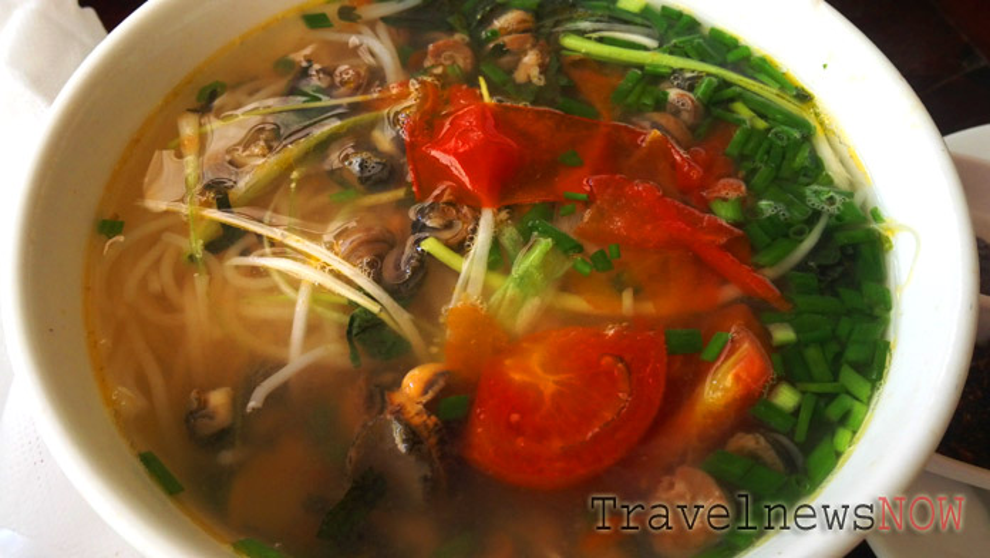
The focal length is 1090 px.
Width-wise, the green herb leaf at (374, 336) comes in at 0.011 metres.
At its longest, the tomato wedge at (667, 229) measures roughly 0.053 metres.
From the tomato wedge at (667, 229) to the green herb leaf at (374, 336) it is 0.070 metres.
End to end, the red tomato slice at (565, 404) spans about 0.046 metres.
